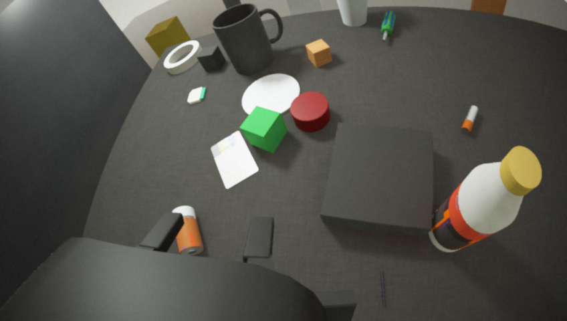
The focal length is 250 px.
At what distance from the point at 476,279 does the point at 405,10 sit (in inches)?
21.69

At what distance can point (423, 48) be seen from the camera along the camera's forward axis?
1.252 feet

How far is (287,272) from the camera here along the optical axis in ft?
0.881

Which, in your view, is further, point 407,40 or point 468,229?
point 407,40

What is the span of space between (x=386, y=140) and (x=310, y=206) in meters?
0.123

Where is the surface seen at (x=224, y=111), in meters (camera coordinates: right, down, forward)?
(-0.105, -0.087, 0.426)

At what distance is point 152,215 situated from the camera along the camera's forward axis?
359 mm

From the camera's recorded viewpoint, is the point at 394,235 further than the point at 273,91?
No

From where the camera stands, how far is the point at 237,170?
0.356 metres

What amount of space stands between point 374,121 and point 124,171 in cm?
46.8

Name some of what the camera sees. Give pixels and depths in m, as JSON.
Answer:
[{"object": "cylinder", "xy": [310, 112], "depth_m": 0.336}, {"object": "block", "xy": [319, 53], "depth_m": 0.396}, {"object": "coaster", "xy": [271, 93], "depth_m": 0.410}, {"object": "bottle", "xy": [485, 200], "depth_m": 0.133}, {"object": "card", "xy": [233, 160], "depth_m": 0.366}, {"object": "cube", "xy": [264, 128], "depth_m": 0.325}]

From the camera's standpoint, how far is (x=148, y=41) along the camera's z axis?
222.8 cm

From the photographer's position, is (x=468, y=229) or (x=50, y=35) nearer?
(x=468, y=229)

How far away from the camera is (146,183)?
397 mm

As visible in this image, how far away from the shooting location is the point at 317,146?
1.118 ft

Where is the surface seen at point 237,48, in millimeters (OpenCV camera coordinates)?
(-82, -197, 400)

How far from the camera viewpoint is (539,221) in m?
0.193

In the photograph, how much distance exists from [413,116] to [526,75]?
0.297 meters
